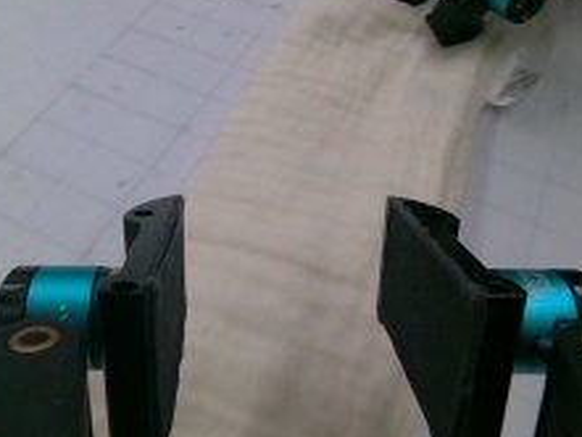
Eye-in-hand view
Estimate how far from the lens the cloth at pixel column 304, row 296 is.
0.171 m.

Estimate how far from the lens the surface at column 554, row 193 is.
0.206 m.

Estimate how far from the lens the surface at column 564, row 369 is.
0.069 m.

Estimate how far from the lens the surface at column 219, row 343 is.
0.159 m.

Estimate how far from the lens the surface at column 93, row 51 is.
0.221 m.

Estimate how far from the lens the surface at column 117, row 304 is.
0.069 m.

